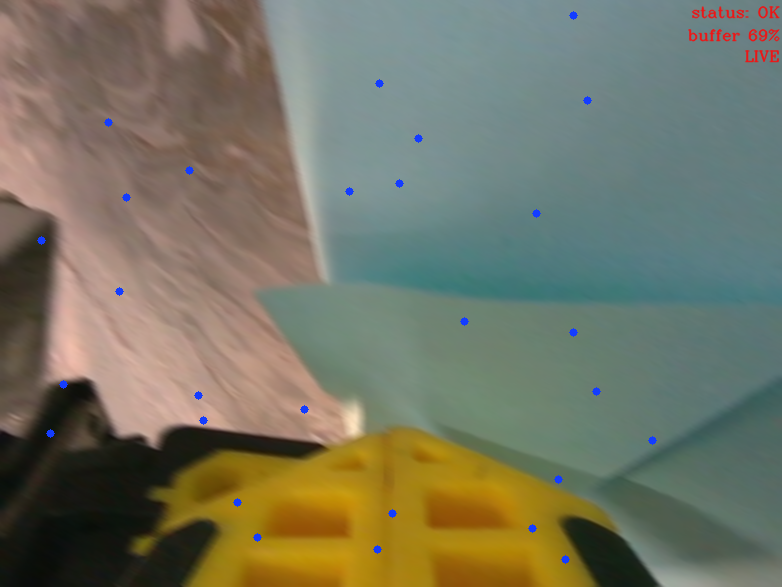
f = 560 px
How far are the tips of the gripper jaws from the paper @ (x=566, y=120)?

61 mm

